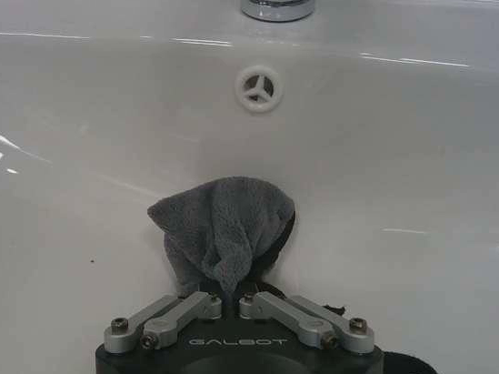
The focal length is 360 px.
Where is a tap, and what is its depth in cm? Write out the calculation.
Position in the image: (264, 3)
Edge pixels: (241, 3), (314, 3)
Size in the image = 314 - 241 = 73 px
Real size ~ 4.6 cm
Depth = focal length * real size / size in the image = 360 * 4.6 / 73 = 22.7 cm
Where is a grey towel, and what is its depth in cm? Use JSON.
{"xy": [219, 224], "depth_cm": 19.0}
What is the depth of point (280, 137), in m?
0.22
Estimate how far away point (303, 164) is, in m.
0.22
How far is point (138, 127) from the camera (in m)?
0.24
